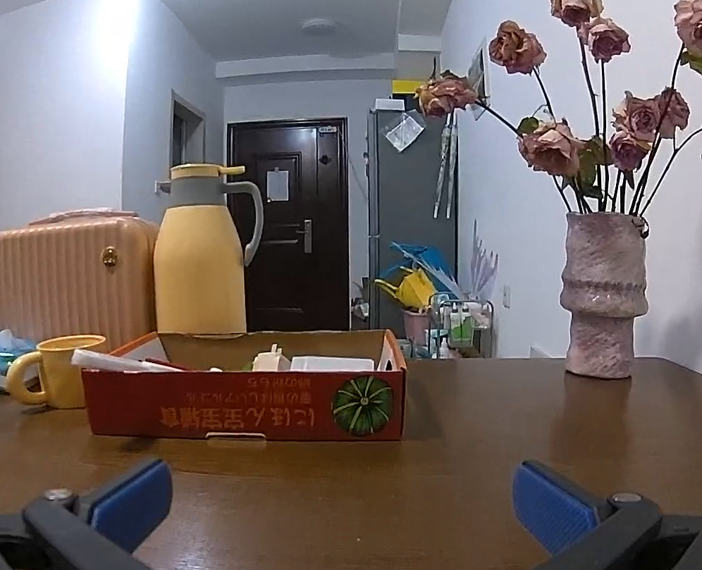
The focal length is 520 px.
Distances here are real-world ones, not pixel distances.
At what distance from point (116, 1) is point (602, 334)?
11.007ft

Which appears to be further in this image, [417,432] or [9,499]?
[417,432]

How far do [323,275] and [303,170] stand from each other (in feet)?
3.41

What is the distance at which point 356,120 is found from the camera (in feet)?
16.15

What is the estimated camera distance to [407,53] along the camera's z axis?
3840 mm

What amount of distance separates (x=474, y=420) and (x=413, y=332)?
8.110ft

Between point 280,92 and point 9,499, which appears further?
point 280,92

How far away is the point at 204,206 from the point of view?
0.75m

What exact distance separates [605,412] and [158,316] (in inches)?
24.78

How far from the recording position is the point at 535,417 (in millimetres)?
543

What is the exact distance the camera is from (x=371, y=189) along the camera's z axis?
331.7cm

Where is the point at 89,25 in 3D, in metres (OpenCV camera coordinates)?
(-1.644, -1.714, 2.768)

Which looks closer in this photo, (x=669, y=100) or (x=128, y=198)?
(x=669, y=100)

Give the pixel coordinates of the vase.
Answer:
(604, 297)

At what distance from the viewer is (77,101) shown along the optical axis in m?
2.80

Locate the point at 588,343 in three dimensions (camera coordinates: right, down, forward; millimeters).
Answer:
(348, 79, 710)

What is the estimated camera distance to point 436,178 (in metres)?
3.27

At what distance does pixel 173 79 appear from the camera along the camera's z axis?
3.62 meters
